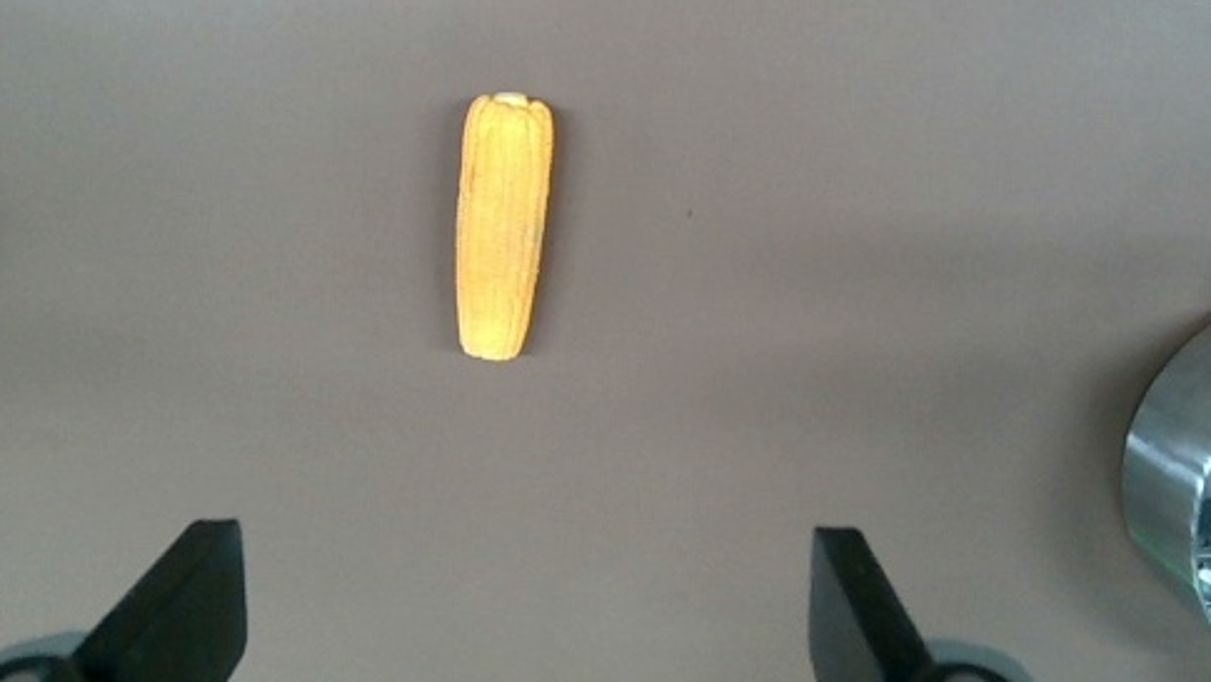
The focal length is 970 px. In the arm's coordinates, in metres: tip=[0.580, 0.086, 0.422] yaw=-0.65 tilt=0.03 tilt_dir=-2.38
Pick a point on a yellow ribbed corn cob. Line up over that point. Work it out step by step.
Yellow ribbed corn cob: pixel (508, 138)
Going straight down, the gripper lands at: (579, 193)
Offset right in the picture ~ -0.038 m
Offset up in the picture ~ 0.037 m
Picture right, in the arm's axes = (cos(yaw), sin(yaw)) = (cos(-0.65), sin(-0.65)) = (0.796, -0.605)
Picture up, in the arm's axes = (-sin(yaw), cos(yaw)) = (0.605, 0.796)
Move = offset right * picture right + offset up * picture up = -0.038 * (0.796, -0.605) + 0.037 * (0.605, 0.796) = (-0.008, 0.052) m
Goal = tip + move = (0.580, 0.086) + (-0.008, 0.052) = (0.572, 0.138) m
Distance to move = sqrt((-0.008)**2 + 0.052**2) = 0.053 m
Lined up before the move (within 0.02 m)? 0.053 >= 0.02, so no
